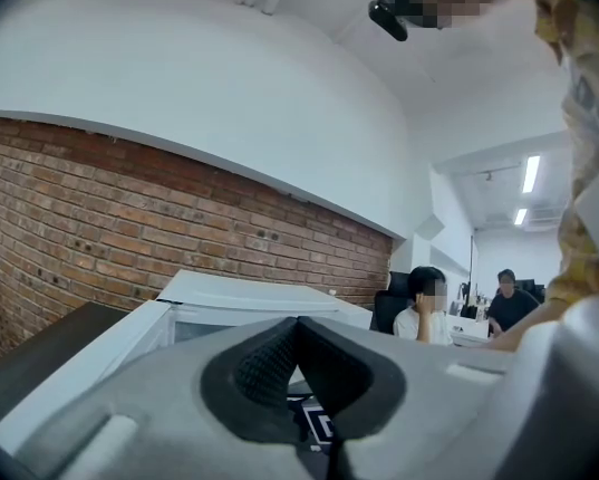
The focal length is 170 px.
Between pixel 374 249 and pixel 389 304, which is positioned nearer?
pixel 389 304

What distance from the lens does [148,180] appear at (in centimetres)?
52.4

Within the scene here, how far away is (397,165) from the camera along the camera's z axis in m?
1.235

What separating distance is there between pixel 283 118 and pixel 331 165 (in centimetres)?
34.0

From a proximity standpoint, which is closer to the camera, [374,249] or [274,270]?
[274,270]

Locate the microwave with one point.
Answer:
(255, 290)

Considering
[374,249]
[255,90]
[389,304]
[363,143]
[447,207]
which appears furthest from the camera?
[447,207]

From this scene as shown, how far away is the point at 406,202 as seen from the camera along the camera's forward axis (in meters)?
1.269

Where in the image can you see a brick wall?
(110, 223)

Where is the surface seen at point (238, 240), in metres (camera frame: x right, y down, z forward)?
(-0.271, 0.003, 0.718)

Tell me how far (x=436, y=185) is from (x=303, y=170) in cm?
125.8

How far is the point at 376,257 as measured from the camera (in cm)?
122.3

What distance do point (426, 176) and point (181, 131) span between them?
5.360 ft

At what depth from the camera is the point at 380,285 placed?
1249 millimetres

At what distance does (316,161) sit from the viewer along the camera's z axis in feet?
2.598

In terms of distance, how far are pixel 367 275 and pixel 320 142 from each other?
3.047ft

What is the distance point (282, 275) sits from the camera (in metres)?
0.821

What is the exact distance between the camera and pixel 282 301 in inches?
12.90

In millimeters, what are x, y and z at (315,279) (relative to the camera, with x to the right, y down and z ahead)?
(87, 221, 920)
